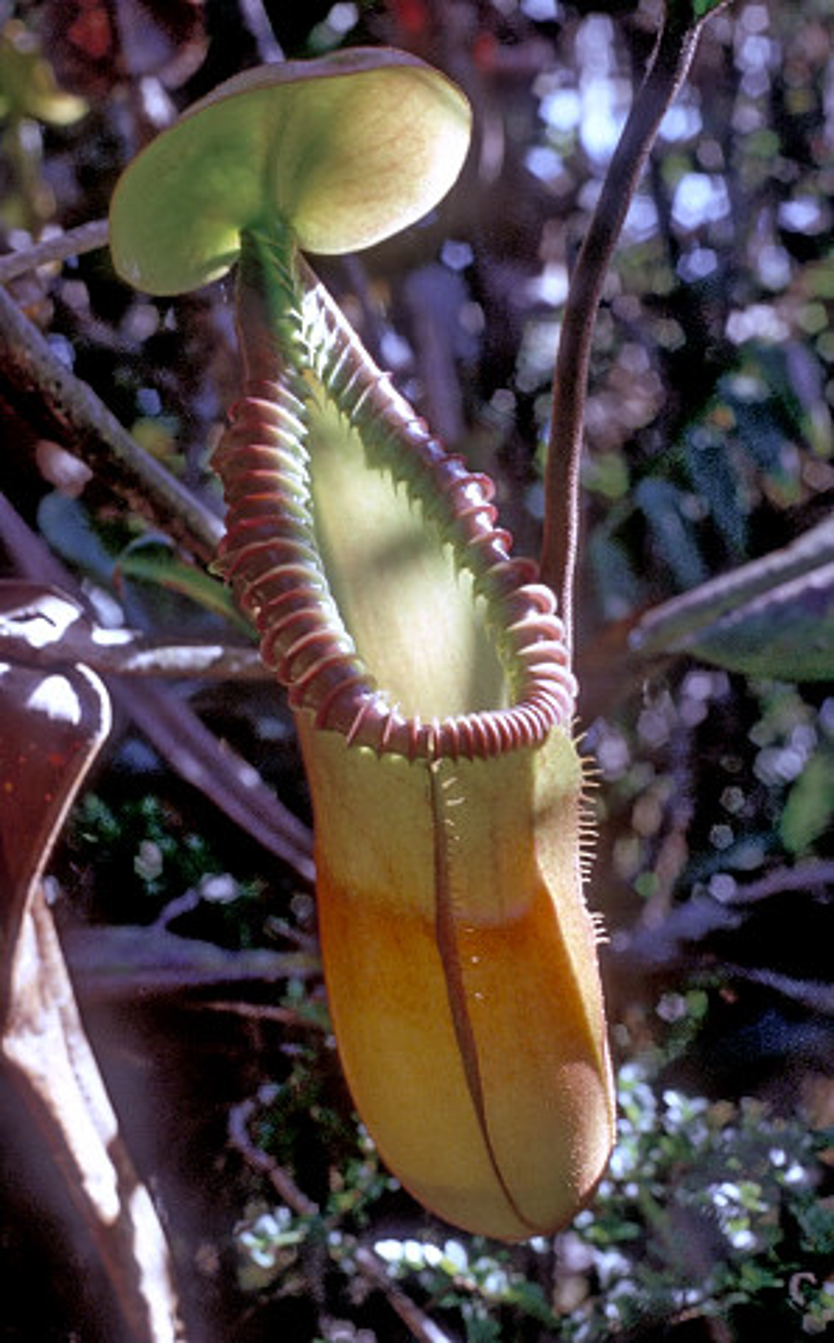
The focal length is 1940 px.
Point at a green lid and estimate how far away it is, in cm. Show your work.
Location: (289, 163)
Edges: (110, 233), (465, 99)
Size in pixels = √((465 − 110)² + (233 − 99)²) = 379 px
True size ≈ 7.5 cm
Depth = focal length × true size / size in pixels = 1940 × 7.5 / 379 = 38.4 cm
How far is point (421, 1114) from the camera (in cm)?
38.5
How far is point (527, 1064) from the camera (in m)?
0.381
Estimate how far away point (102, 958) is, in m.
0.522
